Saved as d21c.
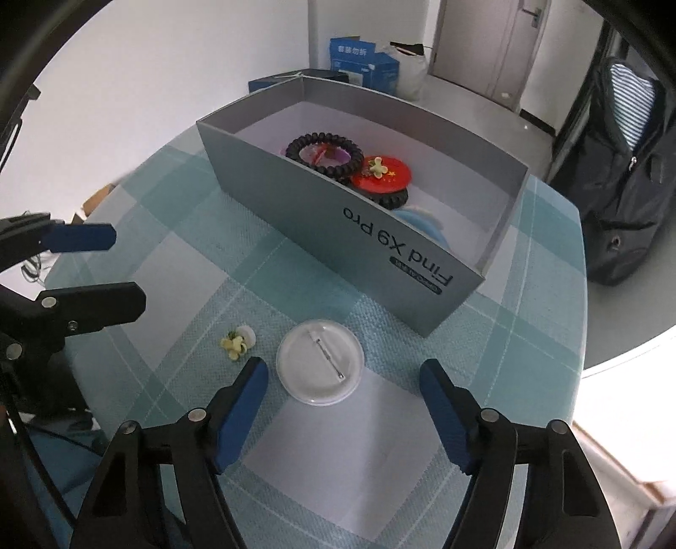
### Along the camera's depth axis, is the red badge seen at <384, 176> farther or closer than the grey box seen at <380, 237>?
farther

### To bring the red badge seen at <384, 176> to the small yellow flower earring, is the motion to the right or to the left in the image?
left

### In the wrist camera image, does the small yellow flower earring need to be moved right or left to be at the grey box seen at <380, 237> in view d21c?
right

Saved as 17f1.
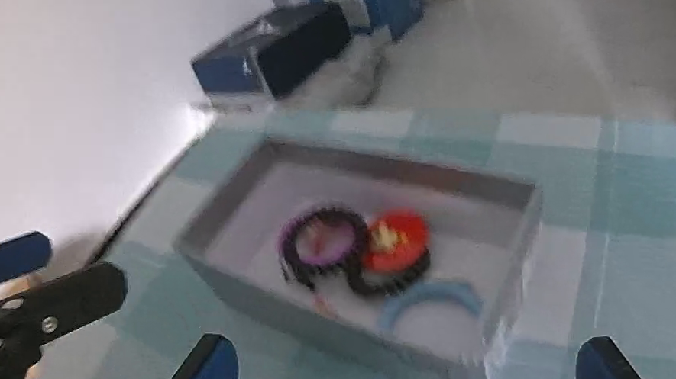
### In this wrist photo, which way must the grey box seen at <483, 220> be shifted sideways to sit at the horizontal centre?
left

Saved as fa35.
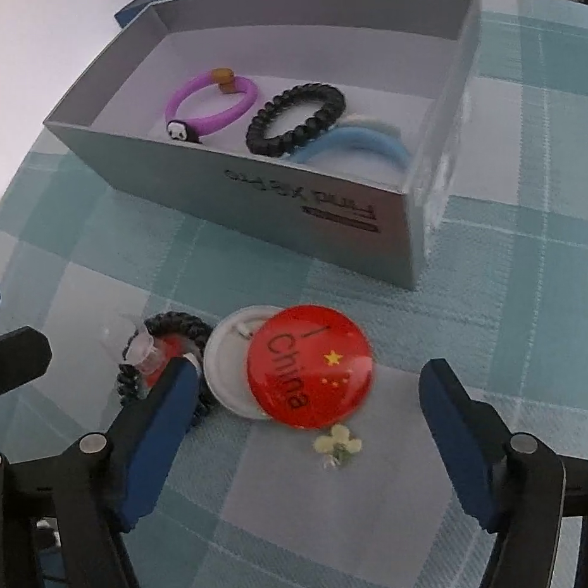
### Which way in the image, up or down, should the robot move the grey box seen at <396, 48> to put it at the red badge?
down

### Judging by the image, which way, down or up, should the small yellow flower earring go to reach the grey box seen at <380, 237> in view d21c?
up

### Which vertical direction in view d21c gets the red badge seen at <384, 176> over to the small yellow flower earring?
down

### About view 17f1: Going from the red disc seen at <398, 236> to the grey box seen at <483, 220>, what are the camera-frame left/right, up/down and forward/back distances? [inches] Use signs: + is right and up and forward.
(1.8, 0.4, -0.6)

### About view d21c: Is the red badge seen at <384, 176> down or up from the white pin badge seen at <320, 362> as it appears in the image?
up

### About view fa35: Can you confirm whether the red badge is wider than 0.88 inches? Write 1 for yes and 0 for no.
1

